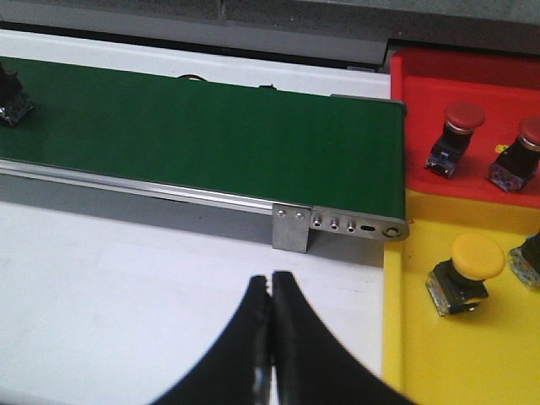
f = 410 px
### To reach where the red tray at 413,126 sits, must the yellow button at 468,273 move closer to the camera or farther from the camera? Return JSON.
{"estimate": "farther"}

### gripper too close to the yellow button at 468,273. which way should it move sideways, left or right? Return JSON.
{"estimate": "left"}

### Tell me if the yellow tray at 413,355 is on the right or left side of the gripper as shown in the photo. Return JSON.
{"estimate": "right"}

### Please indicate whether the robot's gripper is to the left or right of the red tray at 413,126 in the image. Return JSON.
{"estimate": "left"}

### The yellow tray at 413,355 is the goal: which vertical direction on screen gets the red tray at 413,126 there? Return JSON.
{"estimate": "down"}

